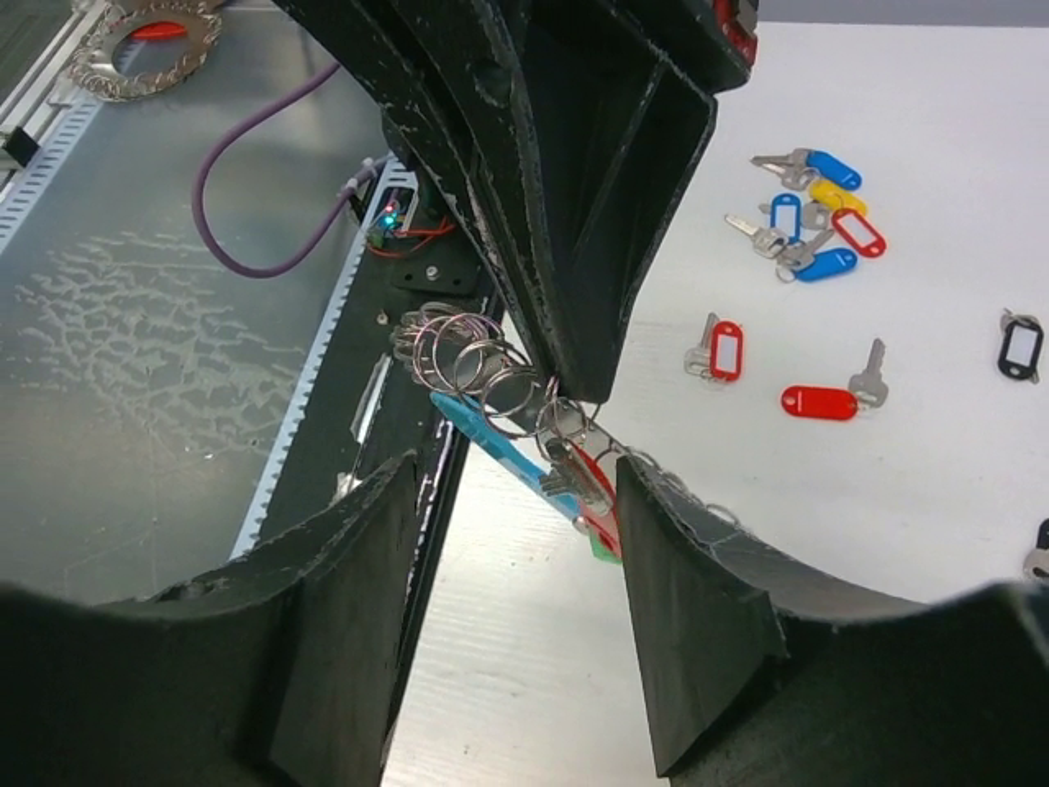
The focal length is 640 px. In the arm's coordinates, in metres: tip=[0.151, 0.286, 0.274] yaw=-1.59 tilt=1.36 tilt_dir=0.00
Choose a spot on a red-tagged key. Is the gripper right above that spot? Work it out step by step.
Red-tagged key: at (803, 400)
Going straight down, the gripper lands at: (564, 623)
Gap right in the image ≈ 0.165 m
Gap up in the image ≈ 0.138 m
Image right, in the arm's axes = (cos(yaw), sin(yaw)) = (cos(-1.59), sin(-1.59)) = (-0.019, -1.000)
Image up, in the arm's axes = (-sin(yaw), cos(yaw)) = (1.000, -0.019)
Move = gap right × image right + gap up × image up = 0.165 × (-0.019, -1.000) + 0.138 × (1.000, -0.019) = (0.135, -0.168) m
New position = tip + move = (0.151, 0.286) + (0.135, -0.168) = (0.286, 0.118) m
Length of the move = √(0.135² + (-0.168)²) = 0.216 m
Lined up (within 0.02 m)? 0.216 ≥ 0.02, so no
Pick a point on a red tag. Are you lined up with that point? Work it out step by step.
Red tag: at (726, 336)
Going straight down, the gripper lands at: (564, 623)
Gap right in the image ≈ 0.122 m
Gap up in the image ≈ 0.192 m
Image right, in the arm's axes = (cos(yaw), sin(yaw)) = (cos(-1.59), sin(-1.59)) = (-0.019, -1.000)
Image up, in the arm's axes = (-sin(yaw), cos(yaw)) = (1.000, -0.019)
Move = gap right × image right + gap up × image up = 0.122 × (-0.019, -1.000) + 0.192 × (1.000, -0.019) = (0.190, -0.126) m
New position = tip + move = (0.151, 0.286) + (0.190, -0.126) = (0.341, 0.160) m
Length of the move = √(0.190² + (-0.126)²) = 0.228 m
Lined up (within 0.02 m)? 0.228 ≥ 0.02, so no
